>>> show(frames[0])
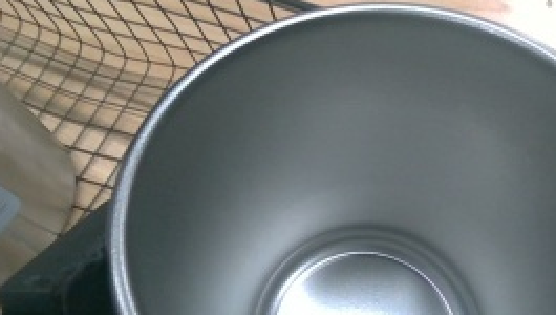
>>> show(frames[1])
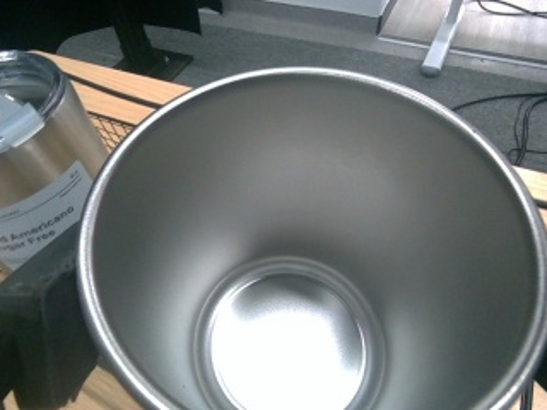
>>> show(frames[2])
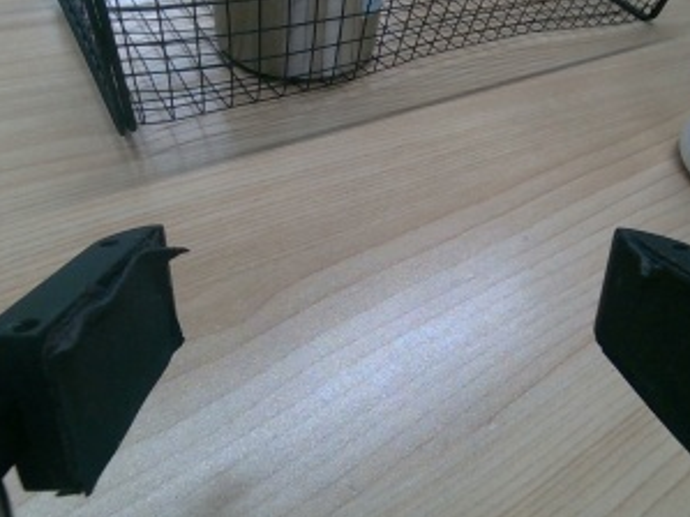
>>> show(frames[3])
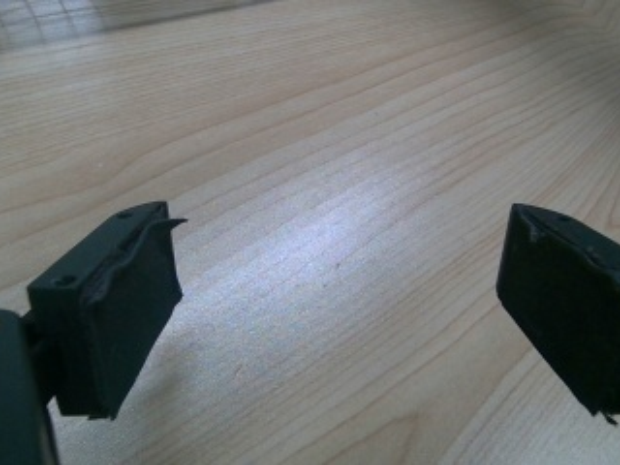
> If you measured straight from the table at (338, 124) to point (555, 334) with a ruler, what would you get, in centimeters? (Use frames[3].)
About 13.1 centimeters.
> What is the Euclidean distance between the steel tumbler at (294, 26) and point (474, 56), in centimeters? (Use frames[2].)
About 12.0 centimeters.
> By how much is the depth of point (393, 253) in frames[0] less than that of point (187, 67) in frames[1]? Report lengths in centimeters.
147.6 centimeters.
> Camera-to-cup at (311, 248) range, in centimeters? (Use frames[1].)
About 11.2 centimeters.
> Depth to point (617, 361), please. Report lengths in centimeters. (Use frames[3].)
About 7.0 centimeters.
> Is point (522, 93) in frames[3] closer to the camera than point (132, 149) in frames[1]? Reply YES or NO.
NO.
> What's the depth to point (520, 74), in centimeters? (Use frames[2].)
About 28.8 centimeters.
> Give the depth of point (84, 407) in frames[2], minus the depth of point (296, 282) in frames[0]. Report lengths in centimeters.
-4.3 centimeters.
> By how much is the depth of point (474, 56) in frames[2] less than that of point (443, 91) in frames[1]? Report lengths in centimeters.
109.1 centimeters.
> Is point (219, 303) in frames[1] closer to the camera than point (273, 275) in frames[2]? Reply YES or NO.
YES.
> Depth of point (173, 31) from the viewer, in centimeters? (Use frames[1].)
About 177.7 centimeters.
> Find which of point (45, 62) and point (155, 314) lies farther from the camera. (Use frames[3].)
Point (45, 62).
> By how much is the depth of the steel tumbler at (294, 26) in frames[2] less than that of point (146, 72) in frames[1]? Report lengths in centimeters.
128.1 centimeters.
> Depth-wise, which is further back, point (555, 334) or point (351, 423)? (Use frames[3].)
Point (351, 423).
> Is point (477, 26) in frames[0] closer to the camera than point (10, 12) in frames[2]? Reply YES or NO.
YES.
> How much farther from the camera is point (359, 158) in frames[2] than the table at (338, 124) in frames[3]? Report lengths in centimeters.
3.9 centimeters.
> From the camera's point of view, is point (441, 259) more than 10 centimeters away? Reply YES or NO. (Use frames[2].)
YES.
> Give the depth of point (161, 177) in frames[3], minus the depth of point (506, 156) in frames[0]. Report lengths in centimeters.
7.0 centimeters.
